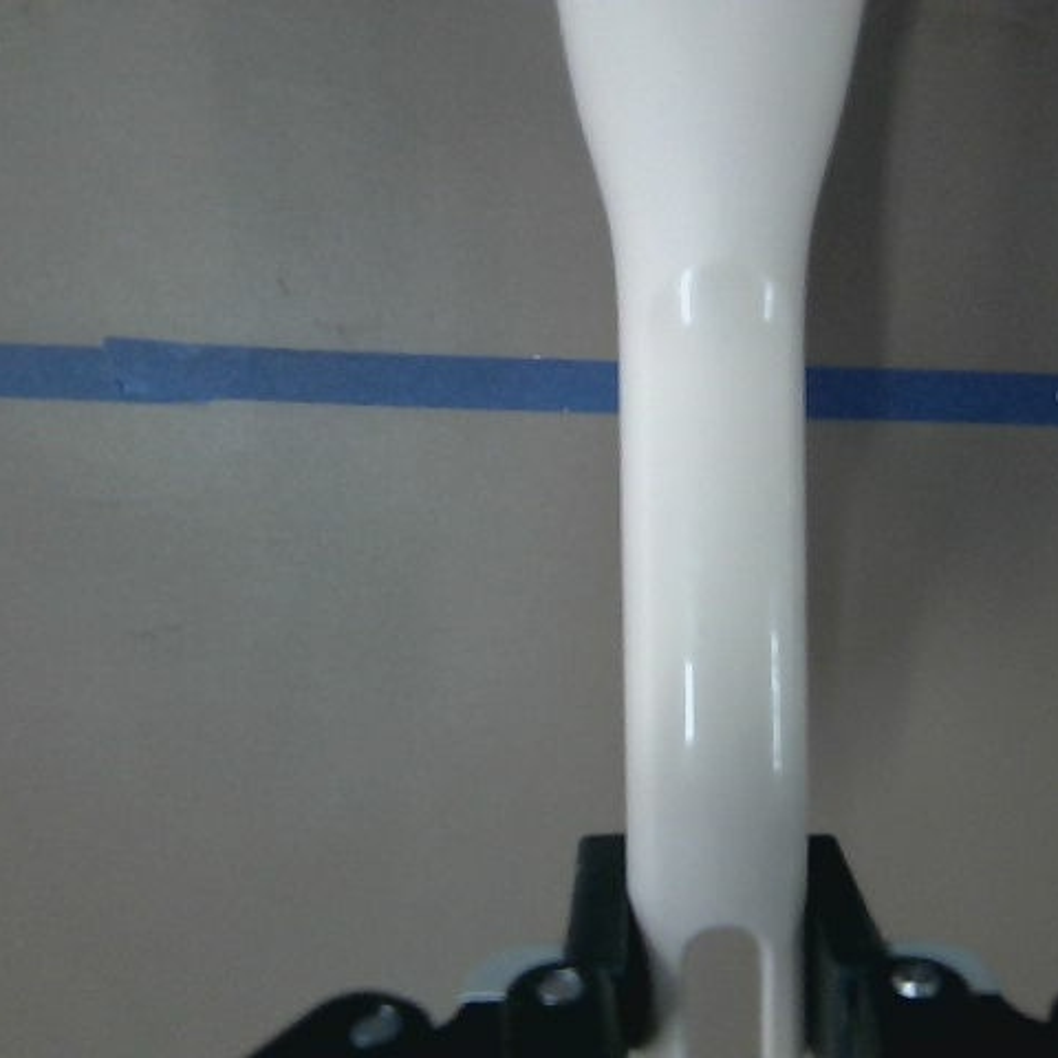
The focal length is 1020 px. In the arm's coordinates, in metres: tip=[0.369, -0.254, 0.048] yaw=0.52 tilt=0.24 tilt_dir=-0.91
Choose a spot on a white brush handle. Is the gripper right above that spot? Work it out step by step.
White brush handle: pixel (708, 98)
Going straight down, the gripper lands at: (710, 904)
Gap right in the image: about -0.002 m
Gap up in the image: about 0.117 m
Image right, in the arm's axes = (cos(yaw), sin(yaw)) = (cos(0.52), sin(0.52)) = (0.868, 0.497)
Image up, in the arm's axes = (-sin(yaw), cos(yaw)) = (-0.497, 0.868)
Move = gap right * image right + gap up * image up = -0.002 * (0.868, 0.497) + 0.117 * (-0.497, 0.868) = (-0.060, 0.101) m
Goal = tip + move = (0.369, -0.254) + (-0.060, 0.101) = (0.309, -0.153) m
Length of the move = sqrt((-0.060)^2 + 0.101^2) = 0.117 m
Lined up (within 0.02 m)? 0.117 >= 0.02, so no
